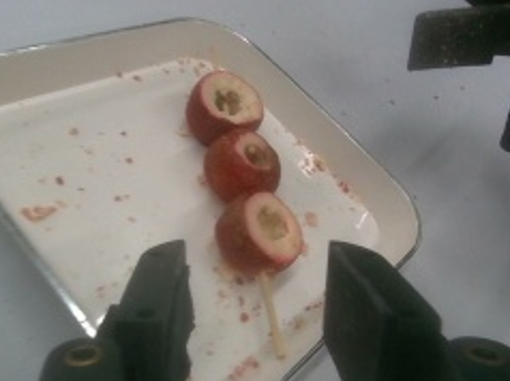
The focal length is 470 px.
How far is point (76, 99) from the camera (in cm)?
18.9
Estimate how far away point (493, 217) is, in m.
0.252
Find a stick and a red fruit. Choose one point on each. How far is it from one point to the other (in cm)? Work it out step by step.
Stick: pixel (264, 277), depth ≈ 17.0 cm
Red fruit: pixel (226, 103), depth ≈ 19.2 cm
Difference in the image plane ≈ 7.2 cm
Depth difference = 19.2 − 17.0 = 2.2 cm
Total distance = √(difference in the image plane² + depth difference²) = √(7.2² + 2.2²) = 7.5 cm
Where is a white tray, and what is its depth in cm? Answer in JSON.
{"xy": [58, 114], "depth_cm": 18.1}
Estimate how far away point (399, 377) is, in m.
0.072
